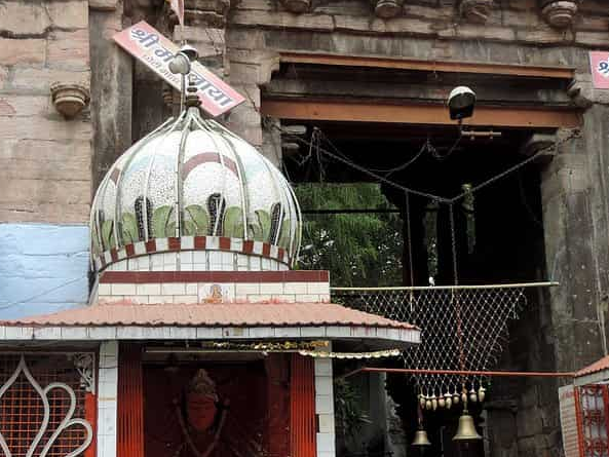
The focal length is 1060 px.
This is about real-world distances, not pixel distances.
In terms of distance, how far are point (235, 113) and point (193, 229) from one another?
9.55ft

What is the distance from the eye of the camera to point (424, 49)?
13.2 m

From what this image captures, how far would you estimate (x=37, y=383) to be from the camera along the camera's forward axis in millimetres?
8649

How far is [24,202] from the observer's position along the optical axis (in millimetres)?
11048

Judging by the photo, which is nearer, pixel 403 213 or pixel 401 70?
pixel 401 70

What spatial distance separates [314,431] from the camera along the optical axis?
8779 millimetres

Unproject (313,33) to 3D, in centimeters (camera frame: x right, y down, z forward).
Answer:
(11, -238, 1297)

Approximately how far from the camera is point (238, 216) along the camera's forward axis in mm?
9818

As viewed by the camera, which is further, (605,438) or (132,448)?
(605,438)

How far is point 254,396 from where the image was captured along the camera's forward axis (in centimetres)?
988

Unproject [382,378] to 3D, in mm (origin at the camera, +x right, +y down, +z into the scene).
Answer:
(1854, 3561, 24995)

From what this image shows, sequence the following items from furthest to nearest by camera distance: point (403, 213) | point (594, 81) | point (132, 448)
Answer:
1. point (403, 213)
2. point (594, 81)
3. point (132, 448)

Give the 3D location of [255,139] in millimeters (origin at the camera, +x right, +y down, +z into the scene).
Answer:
(-572, -1035, 12288)

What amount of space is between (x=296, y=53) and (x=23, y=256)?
4.22m

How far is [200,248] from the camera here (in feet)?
31.9

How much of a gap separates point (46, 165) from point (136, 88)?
166 cm

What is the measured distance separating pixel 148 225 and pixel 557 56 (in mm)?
6341

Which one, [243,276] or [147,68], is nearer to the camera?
[243,276]

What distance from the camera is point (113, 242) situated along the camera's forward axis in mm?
10054

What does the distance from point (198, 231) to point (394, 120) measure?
472 centimetres

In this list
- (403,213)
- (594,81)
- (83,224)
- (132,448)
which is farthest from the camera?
(403,213)

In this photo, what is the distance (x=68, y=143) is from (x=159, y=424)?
3387mm

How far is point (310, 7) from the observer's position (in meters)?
12.8
